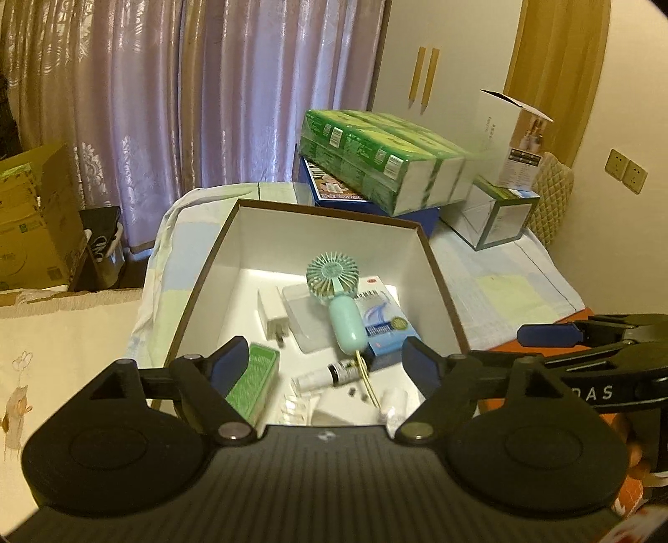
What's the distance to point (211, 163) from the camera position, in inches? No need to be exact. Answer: It's roughly 54 in from the lens.
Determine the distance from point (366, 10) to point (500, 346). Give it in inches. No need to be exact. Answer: Around 57 in, point to point.
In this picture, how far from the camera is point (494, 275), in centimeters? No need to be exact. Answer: The camera is 55 cm from point (494, 275).
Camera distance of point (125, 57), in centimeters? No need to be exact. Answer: It's roughly 91 cm from the lens.
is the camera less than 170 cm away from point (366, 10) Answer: yes
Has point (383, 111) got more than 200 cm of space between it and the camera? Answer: no
